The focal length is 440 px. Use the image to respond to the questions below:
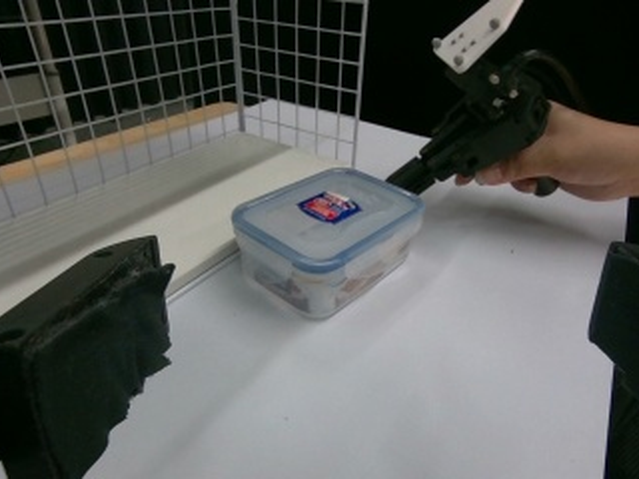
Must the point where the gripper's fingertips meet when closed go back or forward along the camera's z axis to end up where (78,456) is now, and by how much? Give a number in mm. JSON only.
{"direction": "back", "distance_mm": 48}

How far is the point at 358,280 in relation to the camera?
28.6cm

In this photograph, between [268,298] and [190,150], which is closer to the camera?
[268,298]

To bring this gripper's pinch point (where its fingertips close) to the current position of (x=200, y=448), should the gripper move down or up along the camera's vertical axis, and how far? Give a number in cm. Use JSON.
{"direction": "down", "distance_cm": 9.2}

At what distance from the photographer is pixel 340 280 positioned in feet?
0.873

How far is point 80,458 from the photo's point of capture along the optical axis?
0.214 feet

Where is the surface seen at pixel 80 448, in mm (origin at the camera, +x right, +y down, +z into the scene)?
(-35, 31, 65)

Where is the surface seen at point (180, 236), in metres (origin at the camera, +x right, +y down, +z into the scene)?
(-0.105, -0.002, 0.332)

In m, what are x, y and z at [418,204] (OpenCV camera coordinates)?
(0.072, -0.025, 0.314)

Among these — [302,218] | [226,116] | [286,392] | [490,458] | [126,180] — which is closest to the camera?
[490,458]

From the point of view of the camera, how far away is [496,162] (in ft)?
1.099

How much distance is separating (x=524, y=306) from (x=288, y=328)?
0.167 m

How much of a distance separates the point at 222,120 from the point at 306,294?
319 mm

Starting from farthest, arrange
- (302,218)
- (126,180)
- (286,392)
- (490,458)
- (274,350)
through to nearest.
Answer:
1. (126,180)
2. (302,218)
3. (274,350)
4. (286,392)
5. (490,458)

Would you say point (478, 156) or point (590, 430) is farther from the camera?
point (478, 156)

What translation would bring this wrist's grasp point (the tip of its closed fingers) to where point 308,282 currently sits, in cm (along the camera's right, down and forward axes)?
(-2.1, 1.8, 14.7)

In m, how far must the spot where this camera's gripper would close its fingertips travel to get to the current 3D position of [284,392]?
0.147

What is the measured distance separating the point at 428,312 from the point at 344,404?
95 mm

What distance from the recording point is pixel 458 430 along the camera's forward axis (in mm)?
219

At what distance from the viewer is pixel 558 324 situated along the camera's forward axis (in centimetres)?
28.6

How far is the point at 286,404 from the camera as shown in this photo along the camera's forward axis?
0.229m

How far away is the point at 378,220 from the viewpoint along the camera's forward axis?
294mm

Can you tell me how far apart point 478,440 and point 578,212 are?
304 mm

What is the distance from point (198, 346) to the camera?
260mm

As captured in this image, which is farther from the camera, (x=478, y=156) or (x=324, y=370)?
(x=478, y=156)

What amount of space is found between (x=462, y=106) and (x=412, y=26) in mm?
413

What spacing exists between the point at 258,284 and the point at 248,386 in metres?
0.082
